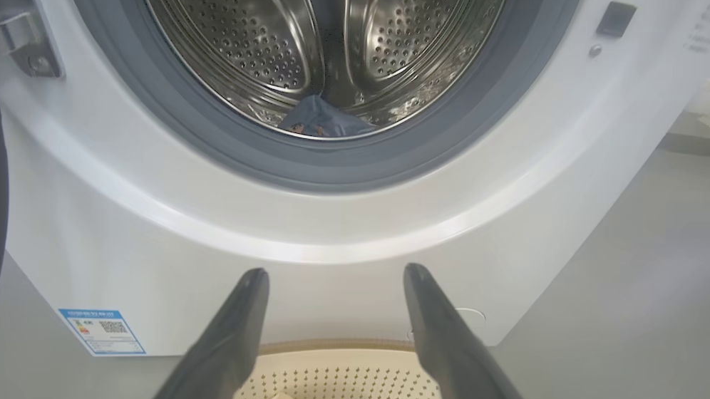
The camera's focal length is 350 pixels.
Which is the more faraway one, the surface at column 187, row 251 or the surface at column 423, row 83?
the surface at column 423, row 83

How far is the surface at column 649, row 372 located from the surface at column 19, row 174 in millimeters?
approximately 811 millimetres

Can you tell how far the surface at column 449, row 379 is from the camera in millimeters?
approximately 70 millimetres

Which object lies further away from the lens, the surface at column 649, row 372 or the surface at column 638, row 147?
the surface at column 649, row 372

How far apart are the surface at column 423, row 83 and the surface at column 638, row 147 in real space, point to point in millimeters?
approximately 313 millimetres

